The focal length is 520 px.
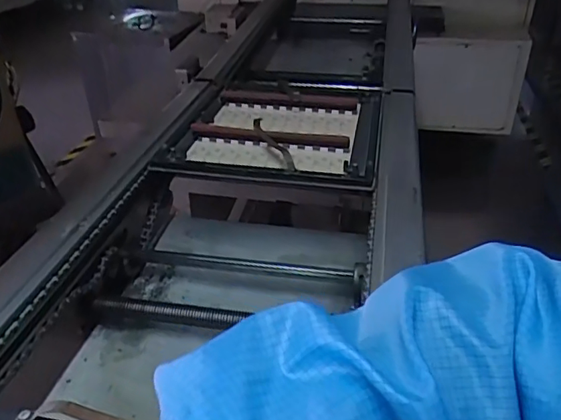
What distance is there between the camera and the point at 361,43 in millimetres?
1276

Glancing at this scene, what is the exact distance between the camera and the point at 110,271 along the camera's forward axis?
1.853 feet

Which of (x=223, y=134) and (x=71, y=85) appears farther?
(x=71, y=85)

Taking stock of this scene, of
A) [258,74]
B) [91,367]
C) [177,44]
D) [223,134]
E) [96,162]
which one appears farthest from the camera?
[96,162]

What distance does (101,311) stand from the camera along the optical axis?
0.55 meters

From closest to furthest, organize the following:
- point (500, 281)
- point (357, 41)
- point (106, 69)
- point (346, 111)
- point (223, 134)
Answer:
1. point (500, 281)
2. point (223, 134)
3. point (346, 111)
4. point (357, 41)
5. point (106, 69)

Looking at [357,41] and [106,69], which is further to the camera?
[106,69]

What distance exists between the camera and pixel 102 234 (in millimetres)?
540

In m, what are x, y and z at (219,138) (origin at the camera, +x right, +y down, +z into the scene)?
(-0.081, -0.094, 0.687)

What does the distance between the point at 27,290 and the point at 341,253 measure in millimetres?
375

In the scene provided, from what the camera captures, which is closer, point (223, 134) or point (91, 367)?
point (91, 367)

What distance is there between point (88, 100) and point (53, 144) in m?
0.33

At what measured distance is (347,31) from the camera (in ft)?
4.29

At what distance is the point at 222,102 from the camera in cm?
78.5

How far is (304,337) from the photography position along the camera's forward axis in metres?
0.27

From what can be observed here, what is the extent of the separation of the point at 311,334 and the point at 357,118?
1.760 ft

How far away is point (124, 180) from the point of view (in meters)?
0.60

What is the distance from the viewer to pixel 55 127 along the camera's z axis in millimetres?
2064

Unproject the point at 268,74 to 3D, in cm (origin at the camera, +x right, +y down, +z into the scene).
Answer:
(-2.6, -27.9, 107.1)

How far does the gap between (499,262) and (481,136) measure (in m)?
1.75

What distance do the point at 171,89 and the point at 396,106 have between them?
1.671 feet

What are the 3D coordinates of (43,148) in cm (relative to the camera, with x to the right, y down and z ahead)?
(-98.0, -25.6, 214.5)

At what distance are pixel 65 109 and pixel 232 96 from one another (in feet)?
4.78
